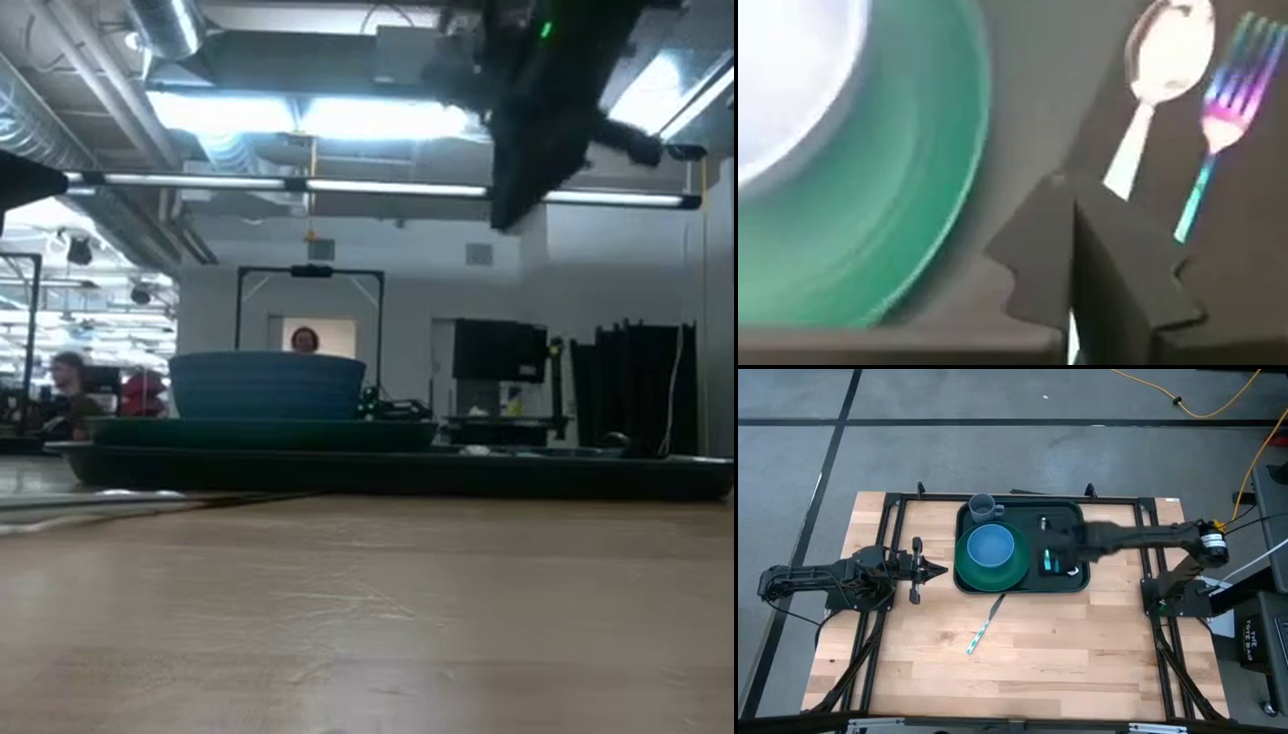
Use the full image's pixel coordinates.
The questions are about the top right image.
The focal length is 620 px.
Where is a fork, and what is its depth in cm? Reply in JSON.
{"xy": [1237, 85], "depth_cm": 31.6}
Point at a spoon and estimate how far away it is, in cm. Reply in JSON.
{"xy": [1160, 59], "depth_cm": 32.3}
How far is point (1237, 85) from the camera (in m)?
0.316
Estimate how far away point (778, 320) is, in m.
0.274
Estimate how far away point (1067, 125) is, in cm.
31.3
